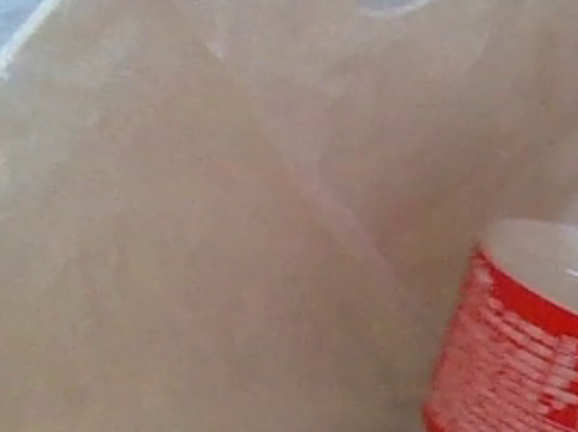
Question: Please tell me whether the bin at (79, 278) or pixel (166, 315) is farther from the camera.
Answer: pixel (166, 315)

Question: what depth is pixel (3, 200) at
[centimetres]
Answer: 12.2 cm

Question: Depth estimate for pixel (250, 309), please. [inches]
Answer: 7.3 in

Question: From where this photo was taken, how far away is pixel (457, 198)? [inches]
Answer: 8.4 in

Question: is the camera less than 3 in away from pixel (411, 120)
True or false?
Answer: false

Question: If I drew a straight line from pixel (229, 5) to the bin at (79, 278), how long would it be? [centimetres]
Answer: 5.2 cm

